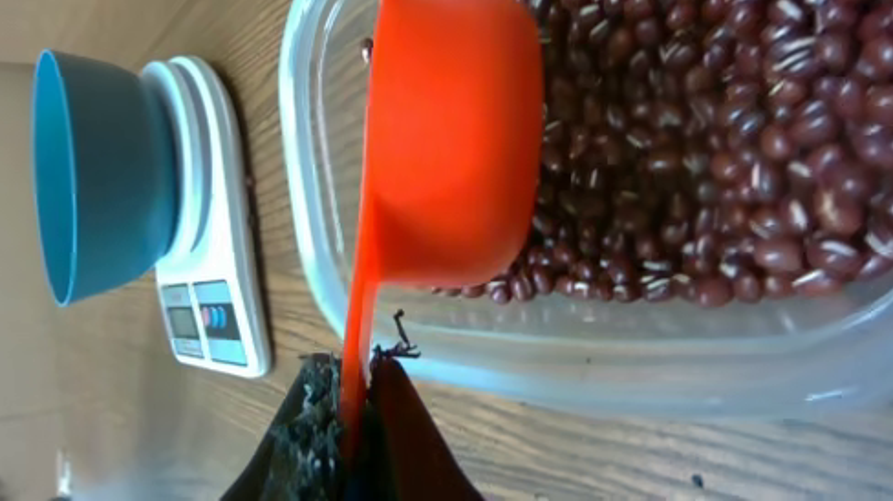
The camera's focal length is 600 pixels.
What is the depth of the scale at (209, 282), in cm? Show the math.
Actual size ~ 21.0 cm
Edges: (177, 57), (220, 370)
Size in the image = sqrt((220 - 177)**2 + (370 - 57)**2) = 316 px
Distance from the camera = focal length * actual size / size in the image = 600 * 21.0 / 316 = 39.9 cm
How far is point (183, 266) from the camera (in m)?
0.417
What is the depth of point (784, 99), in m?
0.109
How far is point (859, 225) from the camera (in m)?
0.097
